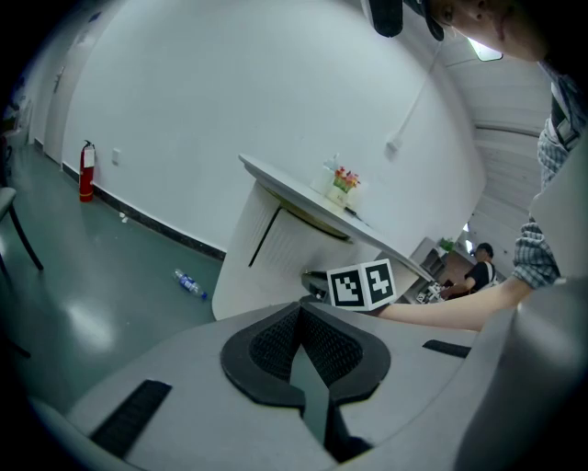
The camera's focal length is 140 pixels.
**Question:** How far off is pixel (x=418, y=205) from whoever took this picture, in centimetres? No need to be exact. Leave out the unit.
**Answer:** 96

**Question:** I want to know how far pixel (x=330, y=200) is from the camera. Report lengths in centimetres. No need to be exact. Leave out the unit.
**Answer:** 70

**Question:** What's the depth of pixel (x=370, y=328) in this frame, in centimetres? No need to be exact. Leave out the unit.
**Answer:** 6

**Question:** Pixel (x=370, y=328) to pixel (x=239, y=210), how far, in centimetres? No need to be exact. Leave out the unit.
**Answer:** 86

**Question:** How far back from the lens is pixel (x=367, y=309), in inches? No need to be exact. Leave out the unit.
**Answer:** 6

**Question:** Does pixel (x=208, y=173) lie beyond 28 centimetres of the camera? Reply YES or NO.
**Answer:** YES

